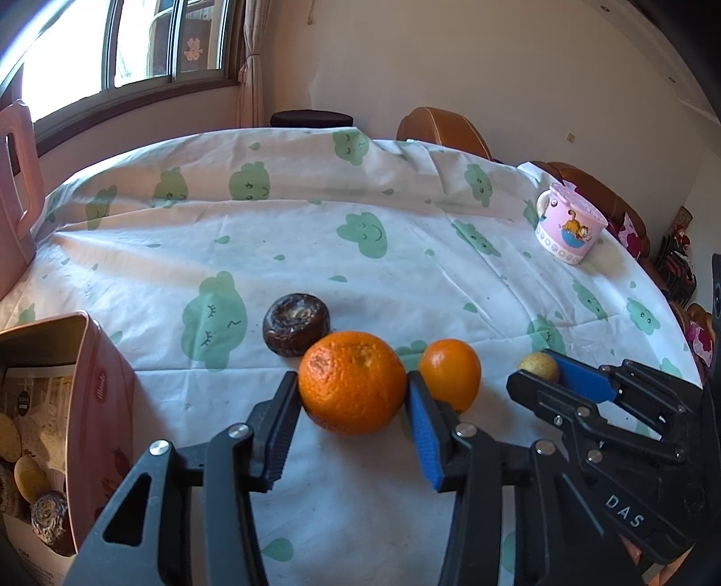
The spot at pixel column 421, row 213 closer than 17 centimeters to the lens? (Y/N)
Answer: N
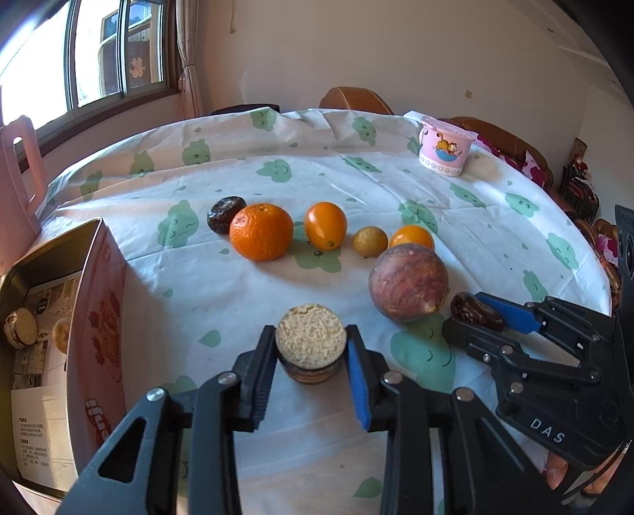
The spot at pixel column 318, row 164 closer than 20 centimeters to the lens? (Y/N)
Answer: N
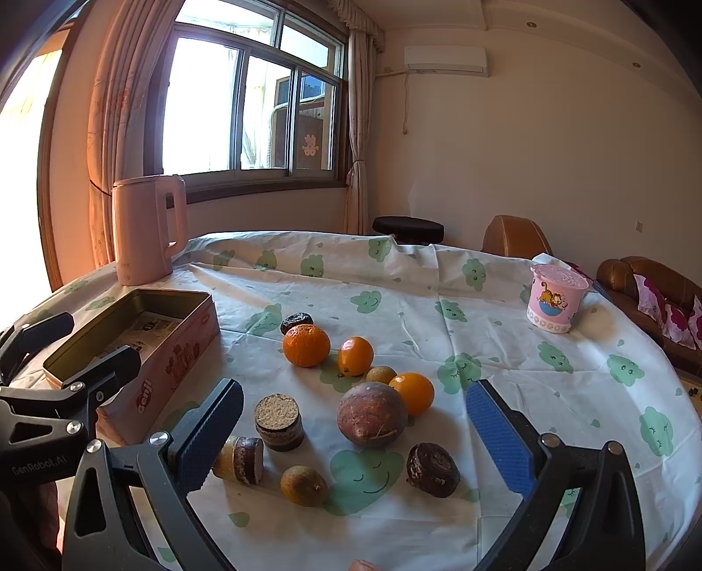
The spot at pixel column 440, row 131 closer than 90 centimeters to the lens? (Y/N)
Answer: N
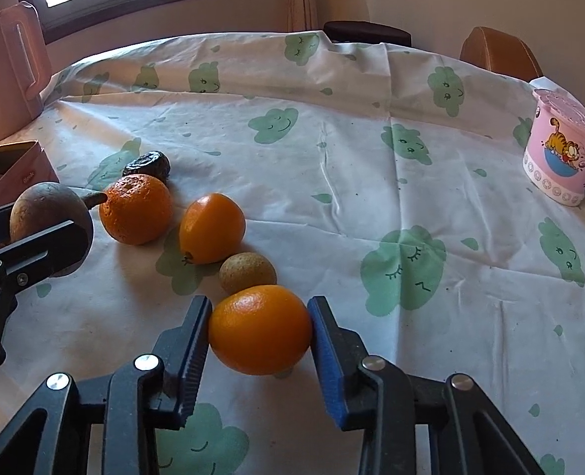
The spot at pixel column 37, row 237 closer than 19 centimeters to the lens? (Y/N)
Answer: Y
